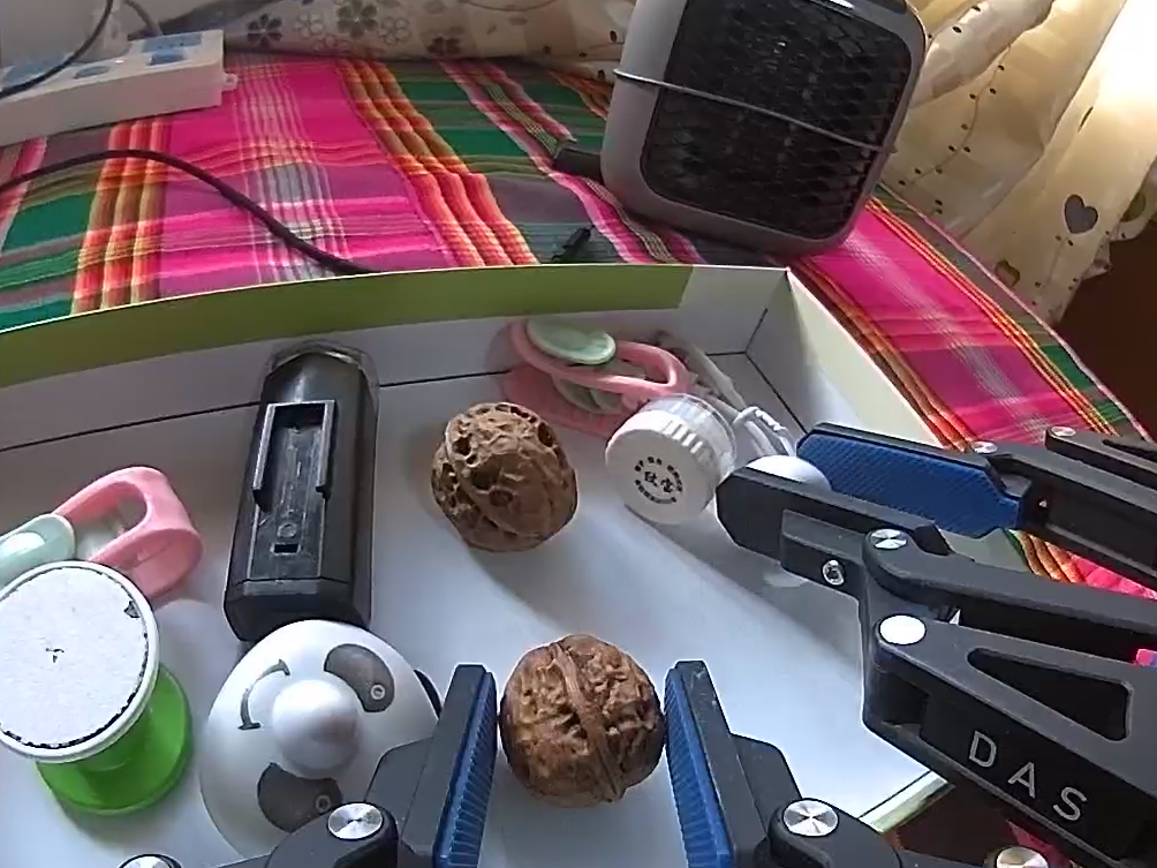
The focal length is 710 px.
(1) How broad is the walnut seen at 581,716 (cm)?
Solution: 2.6 cm
